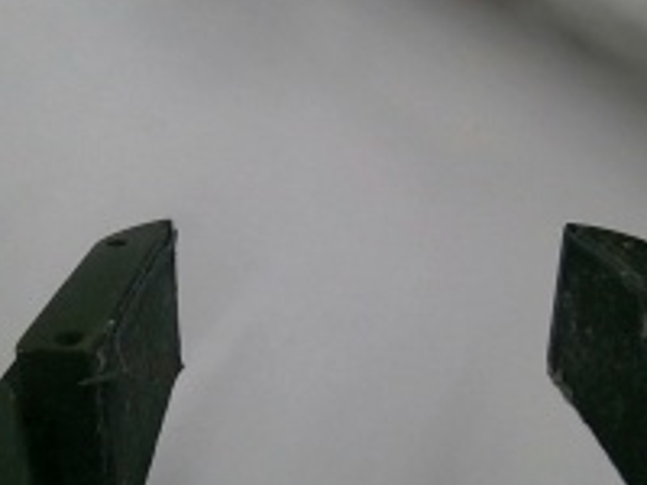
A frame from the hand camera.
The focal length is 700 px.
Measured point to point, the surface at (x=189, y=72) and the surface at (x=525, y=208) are 126 mm apart.
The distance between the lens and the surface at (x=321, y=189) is 219 mm.
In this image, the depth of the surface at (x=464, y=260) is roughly 230 mm.
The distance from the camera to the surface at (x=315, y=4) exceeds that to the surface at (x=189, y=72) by 42 mm.
